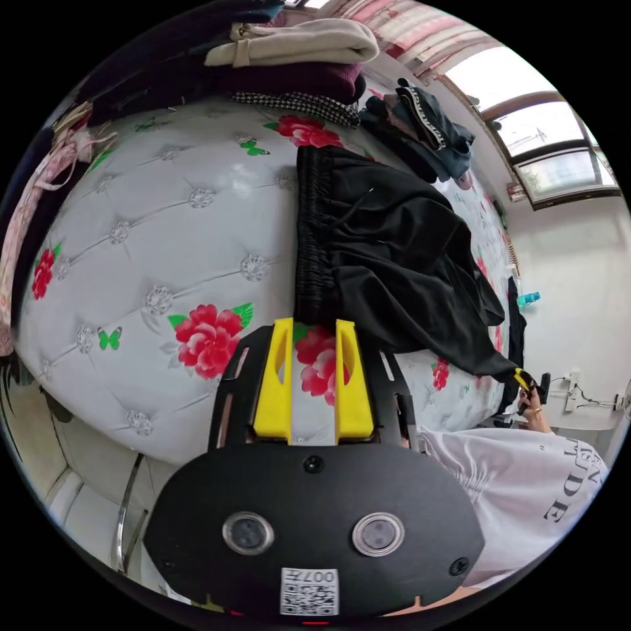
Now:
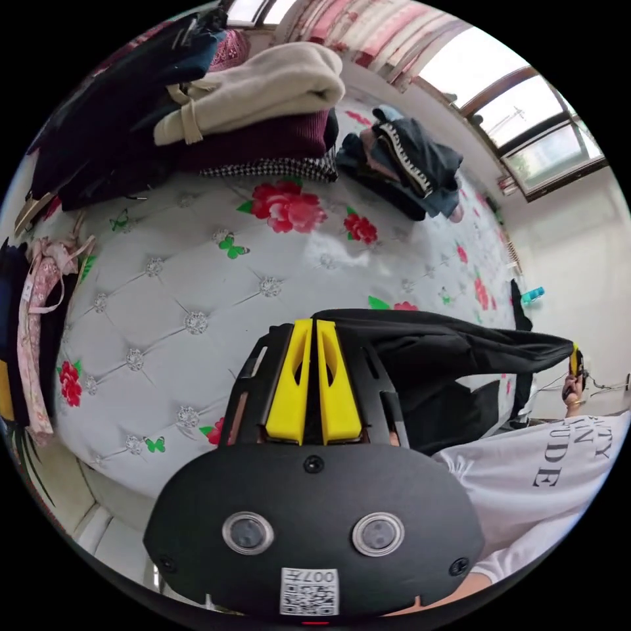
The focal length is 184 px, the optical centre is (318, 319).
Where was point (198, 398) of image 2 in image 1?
[177, 275]
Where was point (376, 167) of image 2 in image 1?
[396, 123]
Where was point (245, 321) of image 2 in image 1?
[253, 204]
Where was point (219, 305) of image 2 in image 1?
[229, 187]
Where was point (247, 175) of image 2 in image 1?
[276, 106]
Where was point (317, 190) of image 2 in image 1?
[338, 130]
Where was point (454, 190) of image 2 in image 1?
[465, 153]
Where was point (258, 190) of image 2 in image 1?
[284, 118]
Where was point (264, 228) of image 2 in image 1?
[286, 142]
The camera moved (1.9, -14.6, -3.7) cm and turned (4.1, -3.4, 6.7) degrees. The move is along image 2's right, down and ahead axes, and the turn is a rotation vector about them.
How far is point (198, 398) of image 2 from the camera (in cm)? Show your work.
Match in image 1: (177, 275)
Lens distortion: too large to triangulate
Depth ≈ 24.0 cm
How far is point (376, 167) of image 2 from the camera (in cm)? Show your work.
Match in image 1: (396, 123)
Lens distortion: too large to triangulate
Depth ≈ 35.0 cm
